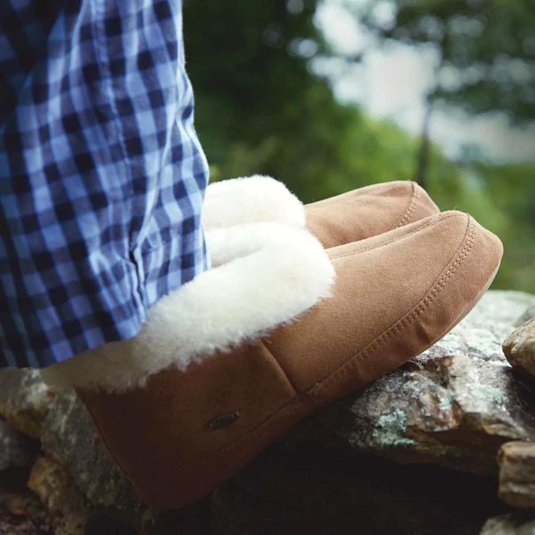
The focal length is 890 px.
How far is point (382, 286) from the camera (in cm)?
57.8
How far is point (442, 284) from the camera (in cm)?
58.5
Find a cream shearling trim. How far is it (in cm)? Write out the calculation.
Pixel: (212, 308)
Endpoints: (54, 387), (321, 246)
Apparent size = √((321 − 54)² + (387 − 246)²) = 302 px
True size ≈ 18.0 cm
Depth = focal length × true size / apparent size = 890 × 18.0 / 302 = 53.0 cm
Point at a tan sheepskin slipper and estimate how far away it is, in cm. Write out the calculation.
Pixel: (258, 363)
Endpoints: (101, 433), (492, 234)
Apparent size = √((492 − 101)² + (433 − 234)²) = 439 px
True size ≈ 27.4 cm
Depth = focal length × true size / apparent size = 890 × 27.4 / 439 = 55.5 cm
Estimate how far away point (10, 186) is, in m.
0.477
